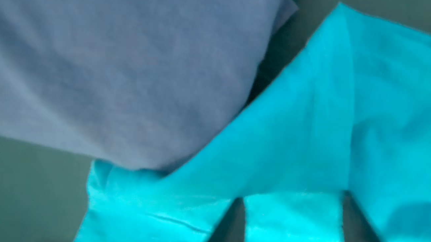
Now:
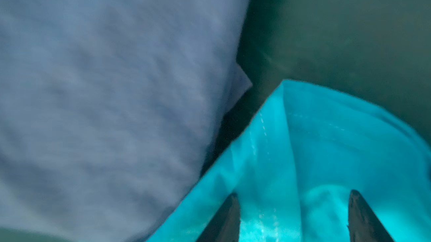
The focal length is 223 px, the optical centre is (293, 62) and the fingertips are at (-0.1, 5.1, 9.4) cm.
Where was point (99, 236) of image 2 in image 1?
[135, 154]
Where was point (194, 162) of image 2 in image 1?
[246, 75]
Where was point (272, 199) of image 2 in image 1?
[329, 119]
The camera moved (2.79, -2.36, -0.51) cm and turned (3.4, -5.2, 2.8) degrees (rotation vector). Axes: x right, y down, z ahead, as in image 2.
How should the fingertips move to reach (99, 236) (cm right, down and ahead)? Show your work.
Match in image 1: (135, 154)
Lens distortion: small
Corrected for the turn = (135, 154) rotated by (-3.4, 5.2, -2.8) degrees = (165, 171)
Shift in x = 165 - 99 = 66 px
Pixels from centre = 165 - 293 = -128 px
Depth = (focal length × move right - pixels from centre × move ahead) / shift = (223 × 2.79 - (-128) × (-0.51)) / 66 = (622.17 - 65.28) / 66 = 556.89 / 66 = 8.4 cm
Right of the camera ≈ -7.4 cm
Down from the camera ≈ 6.2 cm
Offset = (right, down, depth) - fingertips = (-7.4, 6.2, 8.4) - (-0.1, 5.1, 9.4) = (-7.3, 1.1, -1.0) cm
Between the fingers? no
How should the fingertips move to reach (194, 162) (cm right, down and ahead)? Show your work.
Match in image 1: (246, 75)
Lens distortion: small
Corrected for the turn = (246, 75) rotated by (-3.4, 5.2, -2.8) degrees = (268, 90)
Shift in x = 268 - 194 = 74 px
Pixels from centre = 268 - 293 = -25 px
Depth = (focal length × move right - pixels from centre × move ahead) / shift = (223 × 2.79 - (-25) × (-0.51)) / 74 = (622.17 - 12.75) / 74 = 609.42 / 74 = 8.2 cm
Right of the camera ≈ -3.7 cm
Down from the camera ≈ 3.4 cm
Offset = (right, down, depth) - fingertips = (-3.7, 3.4, 8.2) - (-0.1, 5.1, 9.4) = (-3.6, -1.7, -1.2) cm
Between the fingers? no
